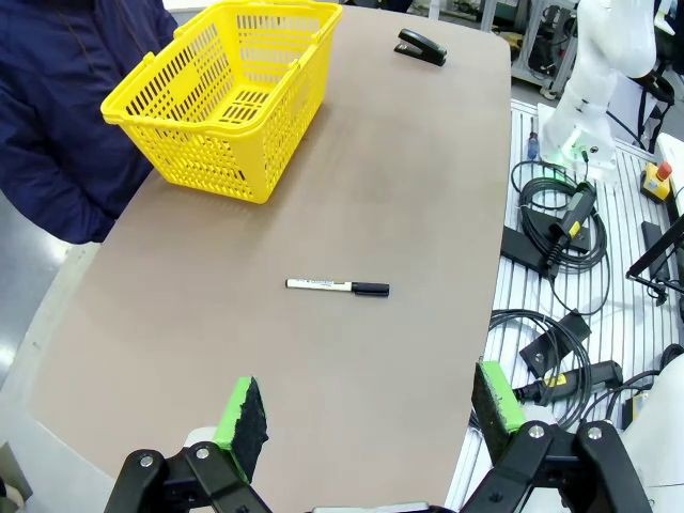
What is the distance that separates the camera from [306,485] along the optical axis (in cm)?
39.0

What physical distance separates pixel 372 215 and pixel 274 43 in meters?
0.378

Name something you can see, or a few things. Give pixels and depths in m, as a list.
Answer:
- marker (337,286): 0.509 m

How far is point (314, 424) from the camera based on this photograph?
0.427 metres

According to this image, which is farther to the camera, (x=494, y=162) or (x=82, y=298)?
(x=494, y=162)

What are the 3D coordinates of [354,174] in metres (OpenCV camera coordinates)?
(0.024, -0.136, 0.609)

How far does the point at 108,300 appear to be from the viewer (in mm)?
505

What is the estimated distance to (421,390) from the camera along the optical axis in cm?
44.4

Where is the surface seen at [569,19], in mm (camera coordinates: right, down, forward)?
(1461, -1527, 1806)

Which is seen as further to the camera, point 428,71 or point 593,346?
point 428,71

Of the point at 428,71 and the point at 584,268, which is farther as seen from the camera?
the point at 428,71

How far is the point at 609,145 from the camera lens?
75.0cm

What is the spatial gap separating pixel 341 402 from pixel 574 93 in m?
0.807

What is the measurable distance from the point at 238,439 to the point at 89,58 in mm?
664

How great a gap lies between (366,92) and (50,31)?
59.4 centimetres

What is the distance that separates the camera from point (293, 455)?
408 millimetres

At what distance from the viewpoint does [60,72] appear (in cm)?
44.8

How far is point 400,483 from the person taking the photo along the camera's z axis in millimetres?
389
